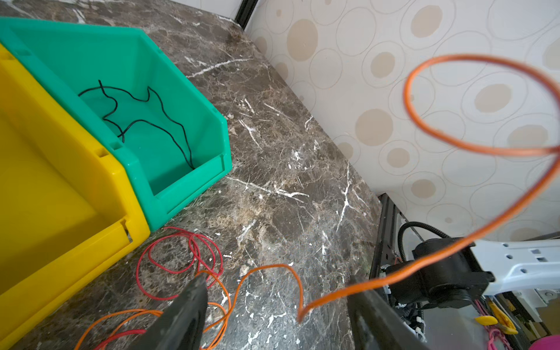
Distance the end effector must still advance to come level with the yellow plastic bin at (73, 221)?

around 7.5 cm

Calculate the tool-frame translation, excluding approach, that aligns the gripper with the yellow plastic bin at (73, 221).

17.6 cm to the left, then 2.2 cm down

